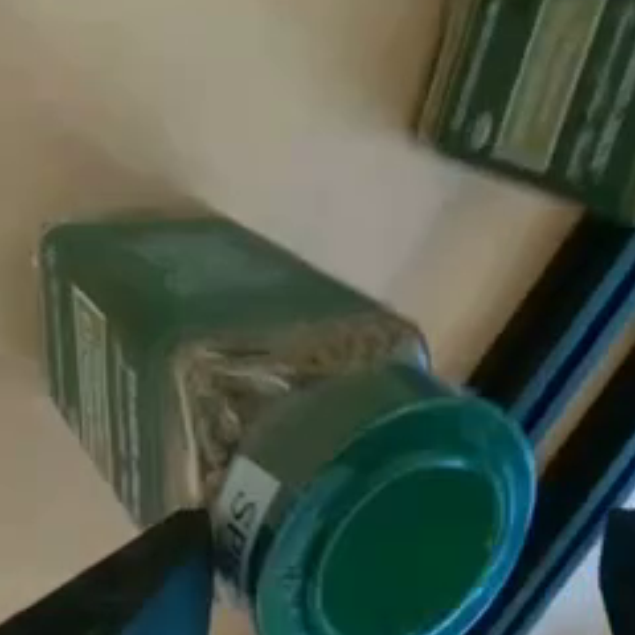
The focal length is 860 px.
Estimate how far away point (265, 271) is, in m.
0.150
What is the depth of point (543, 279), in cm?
24.5
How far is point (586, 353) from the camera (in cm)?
24.4
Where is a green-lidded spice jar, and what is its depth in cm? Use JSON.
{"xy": [255, 403], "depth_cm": 11.6}
